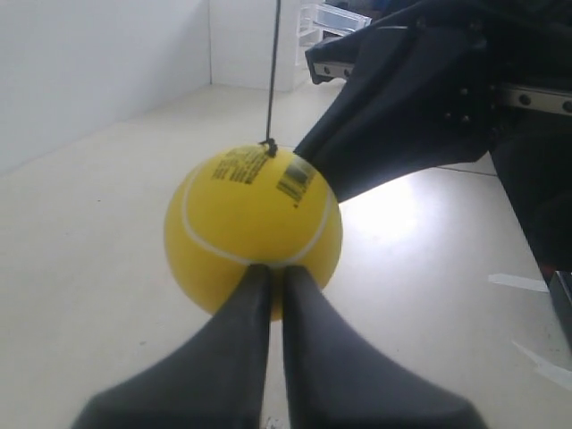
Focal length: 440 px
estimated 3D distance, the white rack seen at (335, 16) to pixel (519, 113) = 119 cm.
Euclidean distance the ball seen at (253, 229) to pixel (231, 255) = 1 cm.
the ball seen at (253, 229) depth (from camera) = 13 cm.
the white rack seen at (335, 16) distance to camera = 127 cm.
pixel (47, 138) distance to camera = 70 cm.
